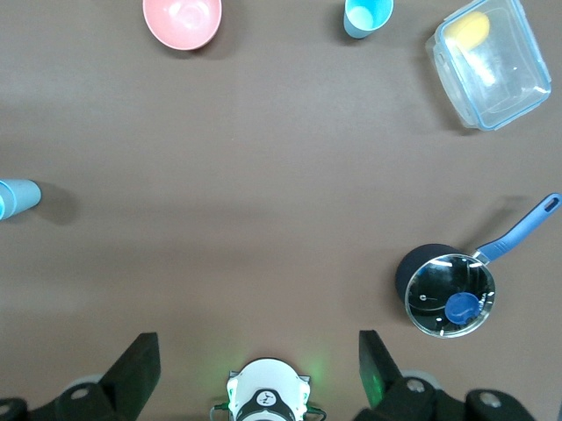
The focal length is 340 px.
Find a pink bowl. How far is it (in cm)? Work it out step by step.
Location: (182, 24)
Edge pixels: (147, 24), (219, 24)
Apparent size = 219 - 147 = 72 px
Physical size ≈ 12.5 cm
Distance = focal length × physical size / apparent size = 340 × 12.5 / 72 = 59.0 cm
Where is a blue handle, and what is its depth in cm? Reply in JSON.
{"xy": [493, 250], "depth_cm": 61.8}
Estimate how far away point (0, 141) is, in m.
0.68
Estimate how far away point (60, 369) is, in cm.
78.8
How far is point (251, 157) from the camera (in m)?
0.67
